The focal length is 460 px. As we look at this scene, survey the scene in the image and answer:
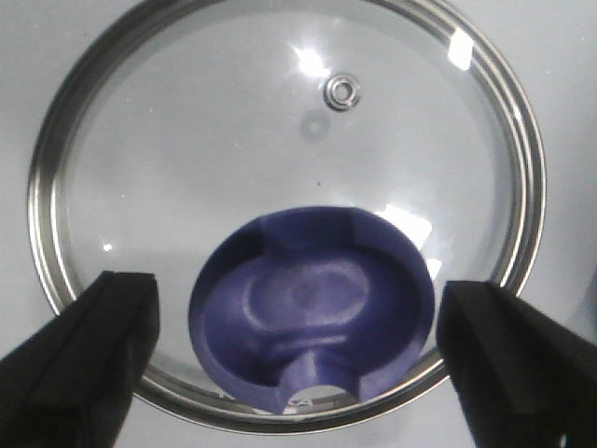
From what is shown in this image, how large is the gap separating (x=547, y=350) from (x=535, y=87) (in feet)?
0.37

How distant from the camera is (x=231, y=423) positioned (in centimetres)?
18.6

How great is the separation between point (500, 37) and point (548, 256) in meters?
0.09

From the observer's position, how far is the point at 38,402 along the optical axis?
6.6 centimetres

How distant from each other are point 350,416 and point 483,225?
9.6 centimetres

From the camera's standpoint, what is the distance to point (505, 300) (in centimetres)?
9.4

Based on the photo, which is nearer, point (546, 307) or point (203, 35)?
point (203, 35)

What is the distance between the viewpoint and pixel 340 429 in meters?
0.20

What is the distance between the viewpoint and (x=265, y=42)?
14.6 cm

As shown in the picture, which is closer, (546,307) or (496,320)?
(496,320)

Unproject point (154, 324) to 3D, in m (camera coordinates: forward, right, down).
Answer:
(0.100, -0.031, 0.026)

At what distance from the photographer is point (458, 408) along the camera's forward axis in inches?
8.18

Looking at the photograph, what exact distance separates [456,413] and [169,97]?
18.2cm

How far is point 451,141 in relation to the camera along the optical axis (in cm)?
16.4

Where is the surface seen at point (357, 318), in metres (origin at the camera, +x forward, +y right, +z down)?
(0.124, 0.016, 0.031)

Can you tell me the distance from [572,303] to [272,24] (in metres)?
0.17

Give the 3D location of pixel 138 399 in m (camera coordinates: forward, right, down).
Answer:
(0.178, -0.062, 0.075)

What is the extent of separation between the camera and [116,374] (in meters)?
0.08

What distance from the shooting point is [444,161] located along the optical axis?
0.17m

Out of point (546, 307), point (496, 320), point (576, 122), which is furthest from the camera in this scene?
point (546, 307)

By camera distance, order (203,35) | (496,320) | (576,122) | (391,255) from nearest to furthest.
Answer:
(496,320) < (391,255) < (203,35) < (576,122)

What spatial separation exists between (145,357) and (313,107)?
0.10m
